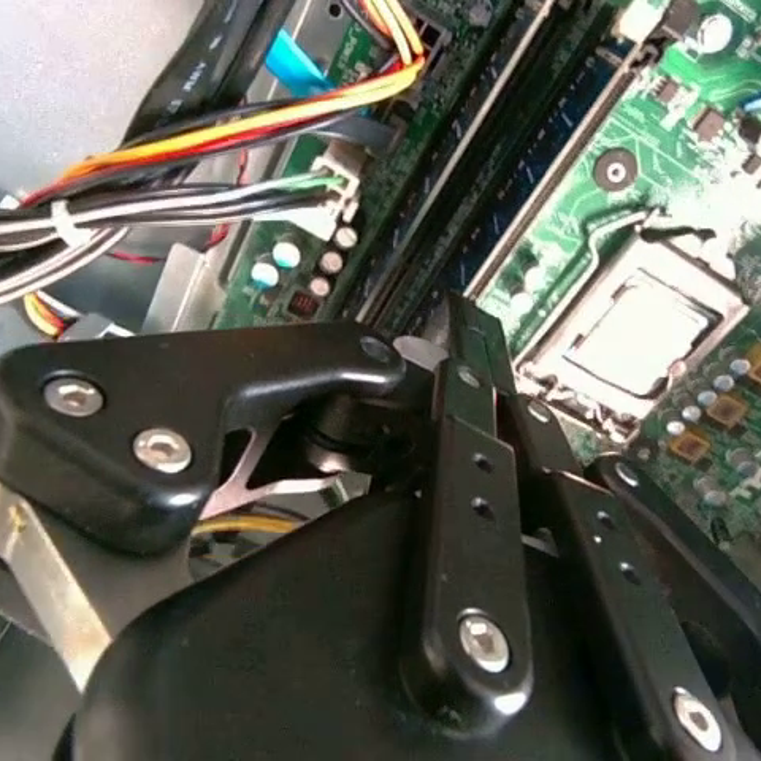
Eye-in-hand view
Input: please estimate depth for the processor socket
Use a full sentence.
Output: The estimated depth of the processor socket from the camera is 0.194 metres.
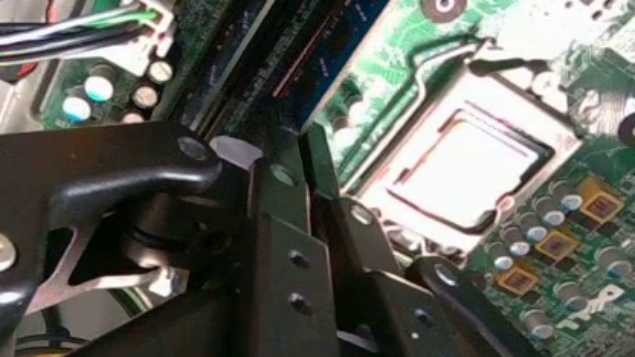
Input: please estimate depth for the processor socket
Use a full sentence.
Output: The estimated depth of the processor socket from the camera is 0.178 metres.
